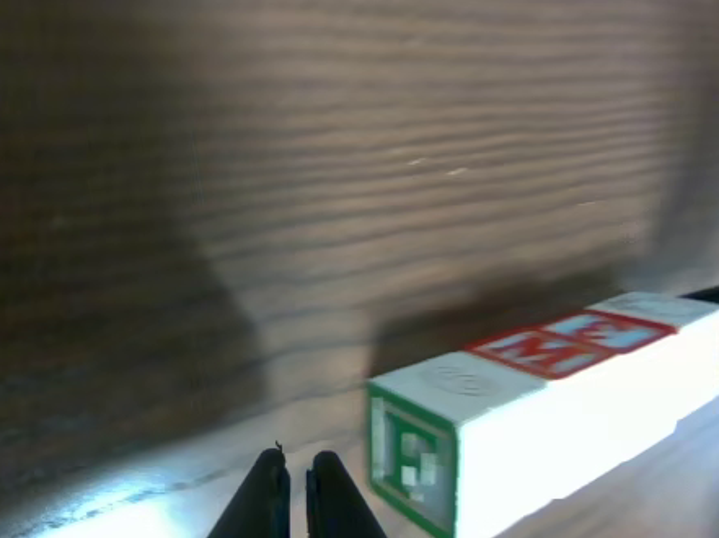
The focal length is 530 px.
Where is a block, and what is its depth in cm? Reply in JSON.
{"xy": [517, 414], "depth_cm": 11.1}
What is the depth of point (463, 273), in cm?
14.1
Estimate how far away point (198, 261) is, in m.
0.100
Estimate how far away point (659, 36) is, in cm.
17.1
